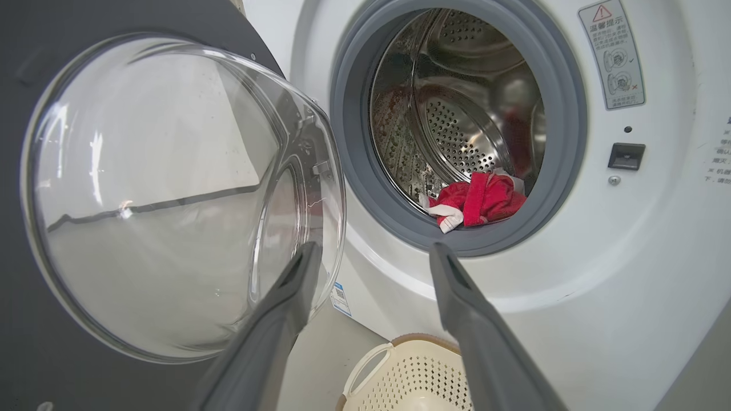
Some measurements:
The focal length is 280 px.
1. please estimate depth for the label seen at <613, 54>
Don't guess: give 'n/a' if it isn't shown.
About 19.7 centimeters
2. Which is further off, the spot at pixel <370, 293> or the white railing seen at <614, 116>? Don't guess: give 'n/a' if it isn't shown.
n/a
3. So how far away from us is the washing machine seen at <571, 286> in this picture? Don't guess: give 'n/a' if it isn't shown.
About 28.5 centimeters
